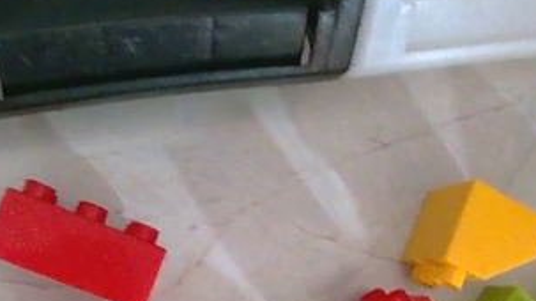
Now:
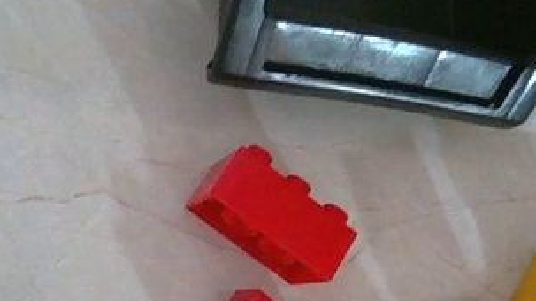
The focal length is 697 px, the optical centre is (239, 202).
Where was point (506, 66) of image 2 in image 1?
[302, 13]
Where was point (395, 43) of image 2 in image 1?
[151, 24]
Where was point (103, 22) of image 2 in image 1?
out of view
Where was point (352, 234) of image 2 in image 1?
[162, 252]
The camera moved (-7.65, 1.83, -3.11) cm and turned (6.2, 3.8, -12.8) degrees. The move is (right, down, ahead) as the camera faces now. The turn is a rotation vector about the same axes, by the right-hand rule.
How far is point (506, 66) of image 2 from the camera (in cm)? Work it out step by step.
In image 1: (302, 13)
Lens distortion: small
Corrected for the turn = (302, 13) rotated by (-6.2, -3.8, 12.8) degrees = (286, 105)
Disparity in x = 286 − 506 = -220 px
Pixels from centre = 286 − 239 = 47 px
Depth = (focal length × move right − pixels from centre × move ahead) / disparity = (697 × (-7.65) − 47 × (-3.11)) / (-220) = (-5332.05 − (-146.17)) / (-220) = -5185.88 / (-220) = 23.6 cm
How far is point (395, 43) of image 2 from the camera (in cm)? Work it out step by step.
In image 1: (151, 24)
Lens distortion: small
Corrected for the turn = (151, 24) rotated by (-6.2, -3.8, 12.8) degrees = (139, 81)
Disparity in x = 139 − 395 = -256 px
Pixels from centre = 139 − 239 = -100 px
Depth = (focal length × move right − pixels from centre × move ahead) / disparity = (697 × (-7.65) − (-100) × (-3.11)) / (-256) = (-5332.05 − 311) / (-256) = -5643.05 / (-256) = 22.0 cm
